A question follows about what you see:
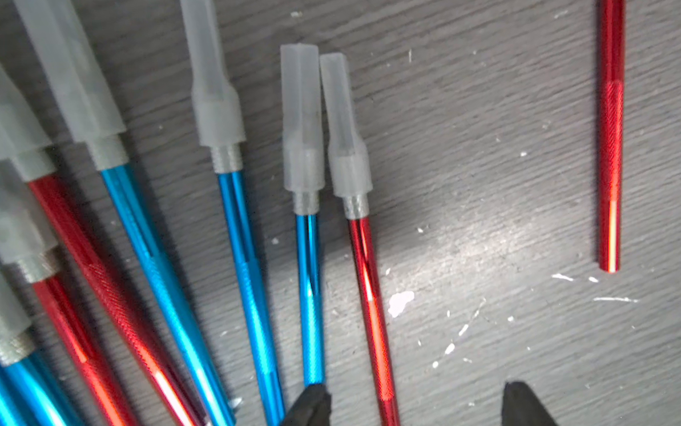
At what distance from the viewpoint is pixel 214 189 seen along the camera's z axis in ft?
0.43

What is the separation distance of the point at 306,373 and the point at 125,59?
0.361ft

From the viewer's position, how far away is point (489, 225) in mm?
133

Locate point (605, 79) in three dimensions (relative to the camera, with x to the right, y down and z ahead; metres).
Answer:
(0.089, -0.042, 0.113)

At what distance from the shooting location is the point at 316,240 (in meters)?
0.13

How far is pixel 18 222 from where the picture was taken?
12.7 cm

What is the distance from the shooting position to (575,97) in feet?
0.39

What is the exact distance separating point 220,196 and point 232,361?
0.06 metres

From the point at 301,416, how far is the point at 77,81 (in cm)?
9.9

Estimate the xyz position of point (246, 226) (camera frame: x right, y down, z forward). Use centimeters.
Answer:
(-2.9, 0.4, 13.0)

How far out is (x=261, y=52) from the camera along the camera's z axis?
4.73 inches

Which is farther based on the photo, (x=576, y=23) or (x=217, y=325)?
(x=217, y=325)

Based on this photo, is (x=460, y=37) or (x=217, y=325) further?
(x=217, y=325)

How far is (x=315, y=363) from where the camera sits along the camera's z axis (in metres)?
0.14

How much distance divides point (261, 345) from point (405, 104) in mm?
91

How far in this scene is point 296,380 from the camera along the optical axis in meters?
0.15

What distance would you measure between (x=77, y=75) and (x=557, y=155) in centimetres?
14.7

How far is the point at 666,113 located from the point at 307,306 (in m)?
0.14

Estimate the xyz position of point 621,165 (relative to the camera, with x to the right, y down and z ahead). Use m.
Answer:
(0.100, -0.015, 0.120)

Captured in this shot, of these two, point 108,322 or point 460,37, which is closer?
point 460,37

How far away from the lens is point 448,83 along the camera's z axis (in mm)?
120
